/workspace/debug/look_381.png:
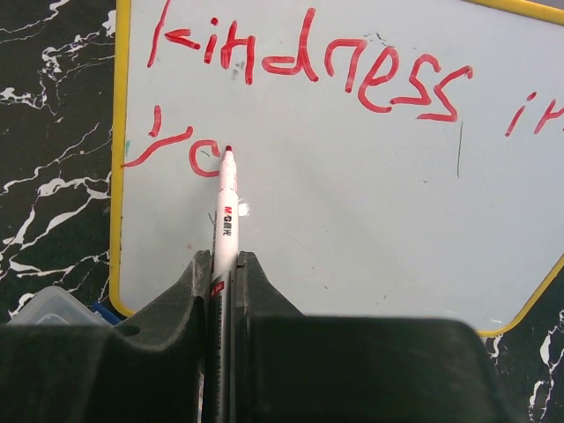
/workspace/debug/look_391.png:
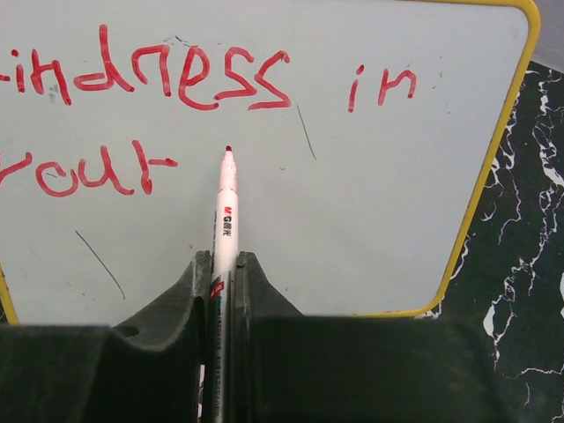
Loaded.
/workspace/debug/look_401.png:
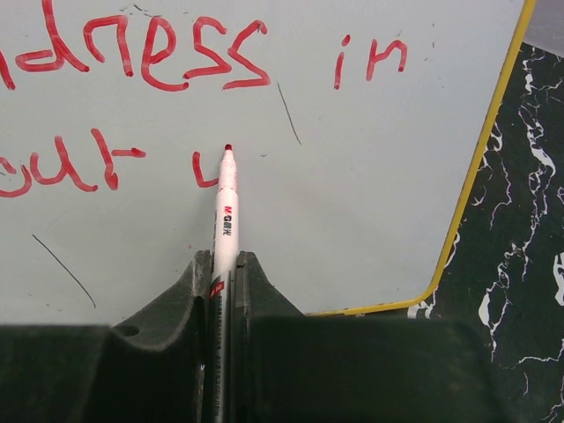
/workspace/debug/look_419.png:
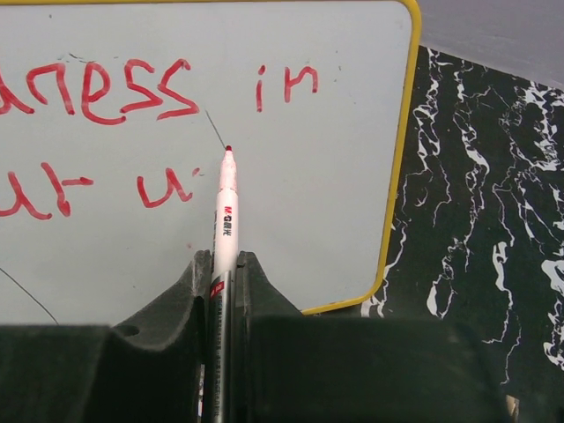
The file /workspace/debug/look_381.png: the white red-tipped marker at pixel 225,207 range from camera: 6.0 inches
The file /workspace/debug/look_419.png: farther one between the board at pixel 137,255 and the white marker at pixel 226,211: the board
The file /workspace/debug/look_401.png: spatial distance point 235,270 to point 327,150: 3.9 inches
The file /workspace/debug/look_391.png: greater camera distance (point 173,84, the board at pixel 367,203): the board at pixel 367,203
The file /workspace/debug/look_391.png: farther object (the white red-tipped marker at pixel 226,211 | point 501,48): point 501,48
